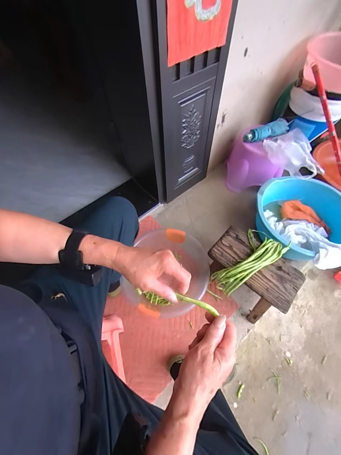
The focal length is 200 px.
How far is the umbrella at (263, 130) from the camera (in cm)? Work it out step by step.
Opposite edges: (243, 141), (288, 123)
Actual span ≈ 18.1 cm
Apparent span = √((288 - 243)² + (141 - 123)²) = 48 px
Distance = focal length · actual span / apparent span = 200 · 18.1 / 48 = 75.4 cm
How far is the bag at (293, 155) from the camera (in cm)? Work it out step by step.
Opposite edges: (288, 131), (311, 177)
Actual span ≈ 19.1 cm
Apparent span = √((311 - 288)² + (177 - 131)²) = 51 px
Distance = focal length · actual span / apparent span = 200 · 19.1 / 51 = 74.9 cm
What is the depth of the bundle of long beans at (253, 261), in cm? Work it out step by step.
Opposite edges: (271, 238), (224, 294)
Actual span ≈ 22.9 cm
Apparent span = √((271 - 224)² + (294 - 238)²) = 73 px
Distance = focal length · actual span / apparent span = 200 · 22.9 / 73 = 62.7 cm
